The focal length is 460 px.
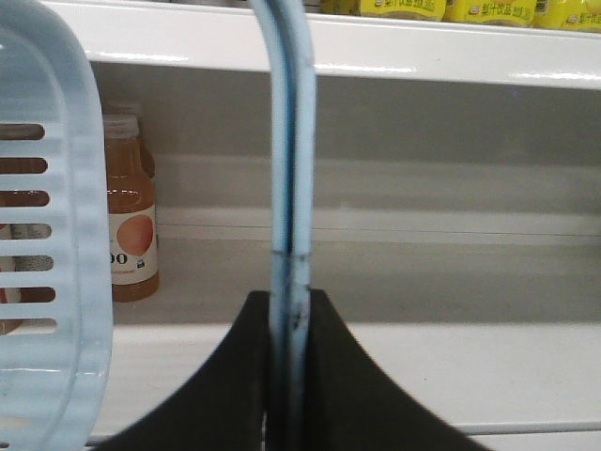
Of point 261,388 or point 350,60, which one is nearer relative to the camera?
point 261,388

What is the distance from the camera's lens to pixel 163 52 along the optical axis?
0.249 meters

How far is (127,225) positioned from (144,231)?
18mm

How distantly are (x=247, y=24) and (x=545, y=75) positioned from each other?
0.172 m

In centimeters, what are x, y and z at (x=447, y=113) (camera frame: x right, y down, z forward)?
(20.9, -12.1, 61.6)

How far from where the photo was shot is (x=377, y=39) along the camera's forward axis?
242 millimetres

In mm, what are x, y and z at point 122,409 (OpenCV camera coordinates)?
(-131, 161, 366)

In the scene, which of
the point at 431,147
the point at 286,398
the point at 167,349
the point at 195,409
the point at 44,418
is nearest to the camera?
the point at 195,409

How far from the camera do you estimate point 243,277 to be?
54.3cm

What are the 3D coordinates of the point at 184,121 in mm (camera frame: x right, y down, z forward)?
(-126, -100, 557)

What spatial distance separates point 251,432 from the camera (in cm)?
6.2

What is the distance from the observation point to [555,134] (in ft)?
2.099

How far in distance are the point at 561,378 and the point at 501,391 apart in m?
0.064

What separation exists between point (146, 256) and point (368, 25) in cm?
33.3

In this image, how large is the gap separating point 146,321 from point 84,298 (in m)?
0.244

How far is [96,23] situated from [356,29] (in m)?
0.133

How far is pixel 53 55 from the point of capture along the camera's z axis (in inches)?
8.21

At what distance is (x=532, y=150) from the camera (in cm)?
64.7

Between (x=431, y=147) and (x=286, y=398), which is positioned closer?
(x=286, y=398)

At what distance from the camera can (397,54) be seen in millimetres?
252

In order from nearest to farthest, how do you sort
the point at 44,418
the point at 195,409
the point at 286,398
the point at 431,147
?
the point at 195,409 < the point at 286,398 < the point at 44,418 < the point at 431,147

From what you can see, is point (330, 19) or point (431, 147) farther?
point (431, 147)

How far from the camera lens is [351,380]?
7.8 centimetres
